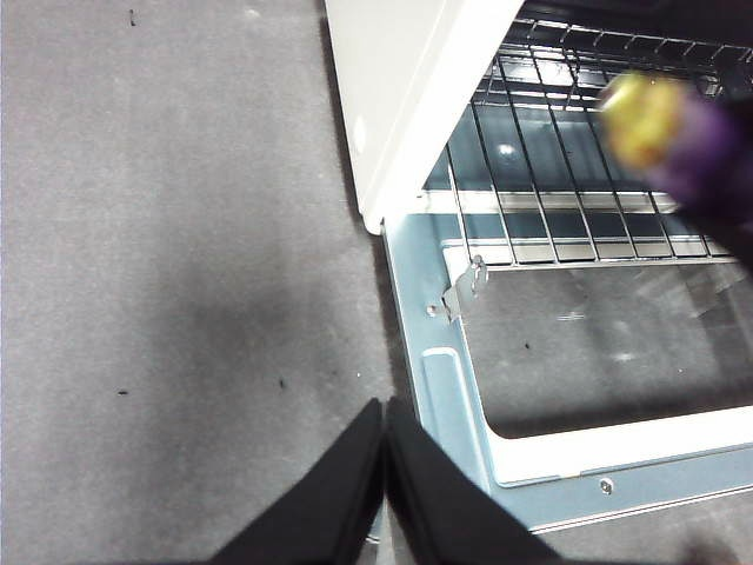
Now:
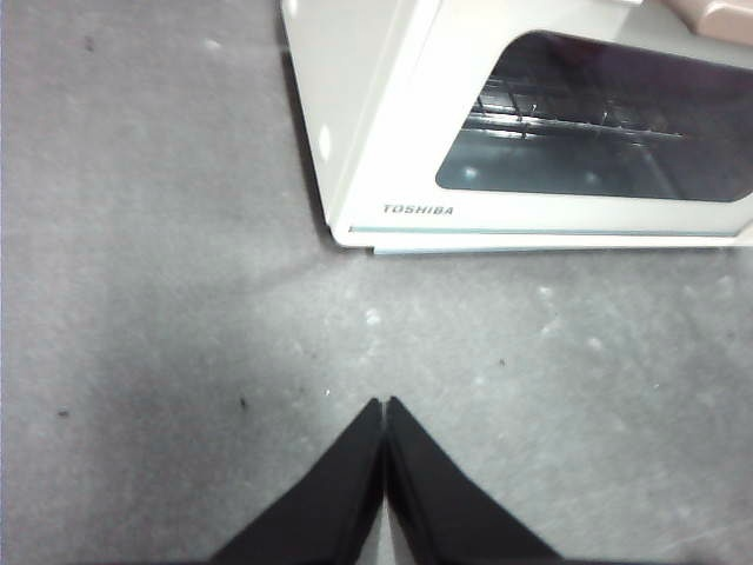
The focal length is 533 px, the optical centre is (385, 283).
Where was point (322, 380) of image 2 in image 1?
[354, 363]
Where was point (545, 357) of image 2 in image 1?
[570, 341]
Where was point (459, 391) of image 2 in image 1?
[483, 374]
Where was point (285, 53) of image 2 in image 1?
[323, 20]
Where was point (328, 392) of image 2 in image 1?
[359, 375]
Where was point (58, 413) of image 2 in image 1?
[118, 392]
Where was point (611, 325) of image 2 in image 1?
[640, 308]
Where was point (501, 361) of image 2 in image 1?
[526, 345]
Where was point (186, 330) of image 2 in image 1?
[230, 314]
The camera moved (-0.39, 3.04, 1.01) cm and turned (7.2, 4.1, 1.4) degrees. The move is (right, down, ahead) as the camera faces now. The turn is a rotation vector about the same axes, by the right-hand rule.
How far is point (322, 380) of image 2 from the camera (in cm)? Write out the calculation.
Match in image 1: (354, 363)
Lens distortion: small
Without the rotation = (354, 363) rotated by (-7.2, -4.1, -1.4) degrees = (317, 435)
Parallax in y = 435 - 380 = 55 px
Pixels from centre = 435 - 283 = 152 px
Depth = (focal length × move down - pixels from centre × move ahead) / parallax = (533 × 3.04 - 152 × 1.01) / 55 = (1620.32 - 153.52) / 55 = 1466.8 / 55 = 26.7 cm
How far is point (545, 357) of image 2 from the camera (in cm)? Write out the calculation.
Match in image 1: (570, 341)
Lens distortion: small
Without the rotation = (570, 341) rotated by (-7.2, -4.1, -1.4) degrees = (534, 404)
Parallax in y = 404 - 357 = 47 px
Pixels from centre = 404 - 283 = 121 px
Depth = (focal length × move down - pixels from centre × move ahead) / parallax = (533 × 3.04 - 121 × 1.01) / 47 = (1620.32 - 122.21) / 47 = 1498.11 / 47 = 31.9 cm
